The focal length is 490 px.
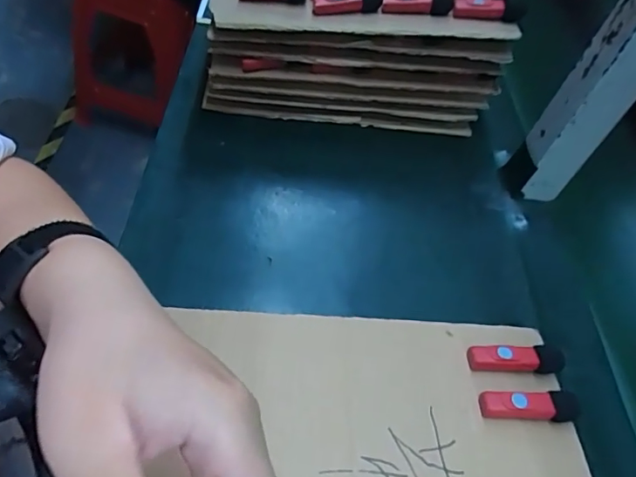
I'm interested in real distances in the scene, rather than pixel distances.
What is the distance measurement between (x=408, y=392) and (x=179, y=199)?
0.854 feet

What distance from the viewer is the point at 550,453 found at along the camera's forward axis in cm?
32.6

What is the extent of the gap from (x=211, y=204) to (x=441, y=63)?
0.861 ft

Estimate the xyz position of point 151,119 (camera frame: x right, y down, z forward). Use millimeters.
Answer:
(-459, -329, 1324)

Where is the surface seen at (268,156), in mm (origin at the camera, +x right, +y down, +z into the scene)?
(-53, -87, 514)

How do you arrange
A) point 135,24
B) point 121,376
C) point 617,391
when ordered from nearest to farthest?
point 121,376, point 617,391, point 135,24

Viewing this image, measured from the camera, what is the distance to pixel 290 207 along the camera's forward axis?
467mm

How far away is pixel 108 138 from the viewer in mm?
1443

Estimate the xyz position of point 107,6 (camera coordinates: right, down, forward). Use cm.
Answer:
(-52.7, -58.2, 119.5)

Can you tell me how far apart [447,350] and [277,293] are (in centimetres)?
14.8

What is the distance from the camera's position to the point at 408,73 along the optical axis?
19.56 inches

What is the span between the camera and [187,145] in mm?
498

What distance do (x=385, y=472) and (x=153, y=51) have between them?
1.245 m

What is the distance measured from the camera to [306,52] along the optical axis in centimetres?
47.6

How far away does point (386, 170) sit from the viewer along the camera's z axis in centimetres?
52.6

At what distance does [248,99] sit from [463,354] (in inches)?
13.09

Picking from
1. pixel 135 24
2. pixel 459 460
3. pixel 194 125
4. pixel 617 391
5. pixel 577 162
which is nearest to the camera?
pixel 459 460

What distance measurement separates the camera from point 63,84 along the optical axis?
5.735 ft

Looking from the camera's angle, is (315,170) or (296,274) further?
(315,170)

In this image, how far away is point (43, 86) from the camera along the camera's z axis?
5.813 feet

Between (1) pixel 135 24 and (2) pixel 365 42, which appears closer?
(2) pixel 365 42

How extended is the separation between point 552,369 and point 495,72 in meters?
0.286

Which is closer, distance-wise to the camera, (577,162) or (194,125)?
(577,162)
